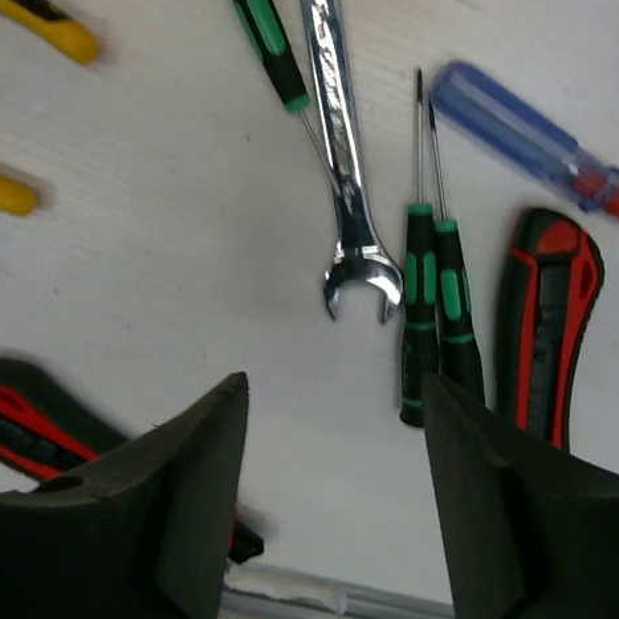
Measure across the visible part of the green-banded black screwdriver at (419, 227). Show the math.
Real size ≈ 14.6 cm
Edges: (419, 69), (419, 426)
Size in the image = 426 - 69 = 357 px
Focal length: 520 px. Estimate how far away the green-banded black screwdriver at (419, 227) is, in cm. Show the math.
Distance from the camera = focal length × real size / size in the image = 520 × 14.6 / 357 = 21.3 cm
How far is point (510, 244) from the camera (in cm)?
21.9
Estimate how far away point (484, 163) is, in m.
0.208
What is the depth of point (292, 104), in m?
0.185
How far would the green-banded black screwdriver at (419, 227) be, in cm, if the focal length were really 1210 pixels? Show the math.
Distance from the camera = focal length × real size / size in the image = 1210 × 14.6 / 357 = 49.5 cm
